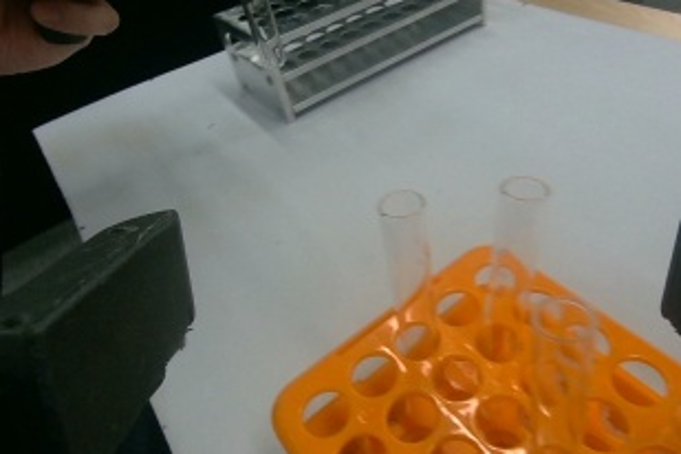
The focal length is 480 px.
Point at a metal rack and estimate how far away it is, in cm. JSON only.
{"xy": [316, 36], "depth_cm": 39.2}
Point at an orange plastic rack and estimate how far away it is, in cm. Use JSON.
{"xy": [400, 419], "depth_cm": 17.3}
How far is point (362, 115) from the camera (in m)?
0.409
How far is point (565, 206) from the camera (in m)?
0.301
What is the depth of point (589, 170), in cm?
32.1
